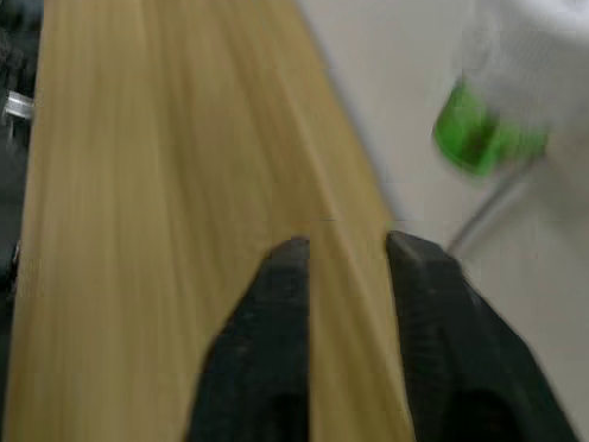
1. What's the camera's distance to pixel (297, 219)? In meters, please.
0.327 meters.
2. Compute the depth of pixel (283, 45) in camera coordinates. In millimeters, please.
439 millimeters.
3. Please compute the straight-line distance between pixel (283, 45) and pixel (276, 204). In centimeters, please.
19.0 centimeters.
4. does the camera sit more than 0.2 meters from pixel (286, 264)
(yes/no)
No.
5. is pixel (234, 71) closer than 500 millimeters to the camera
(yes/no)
Yes.
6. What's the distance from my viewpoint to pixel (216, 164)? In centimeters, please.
34.6 centimeters.
